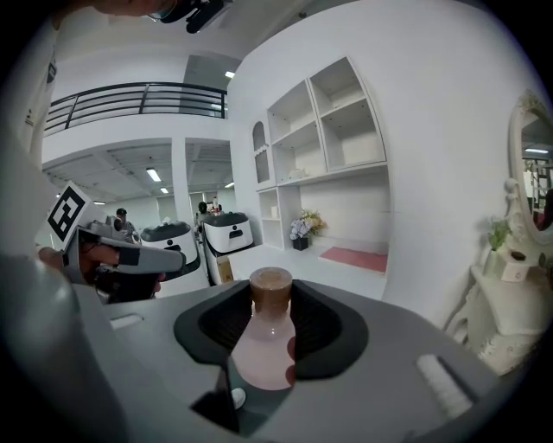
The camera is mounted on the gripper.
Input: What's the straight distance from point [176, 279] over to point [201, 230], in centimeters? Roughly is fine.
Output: approx. 70 centimeters
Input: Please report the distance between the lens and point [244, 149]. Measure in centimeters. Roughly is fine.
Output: approx. 172 centimeters
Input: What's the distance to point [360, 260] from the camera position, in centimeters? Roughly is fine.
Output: approx. 65 centimeters
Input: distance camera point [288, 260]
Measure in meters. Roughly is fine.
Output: approx. 0.85 meters
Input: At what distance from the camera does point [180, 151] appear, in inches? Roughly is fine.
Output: approx. 63 inches
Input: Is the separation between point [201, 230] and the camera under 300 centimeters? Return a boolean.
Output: true
